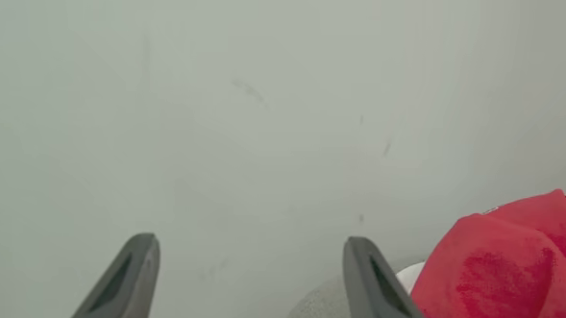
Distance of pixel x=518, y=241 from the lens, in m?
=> approximately 0.205 m
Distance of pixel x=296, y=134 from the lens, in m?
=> approximately 0.548 m
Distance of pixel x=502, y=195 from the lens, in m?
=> approximately 0.619 m
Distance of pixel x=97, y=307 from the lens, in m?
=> approximately 0.081 m
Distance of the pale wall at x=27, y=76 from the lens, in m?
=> approximately 0.476 m
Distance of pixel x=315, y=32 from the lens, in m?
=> approximately 0.517 m
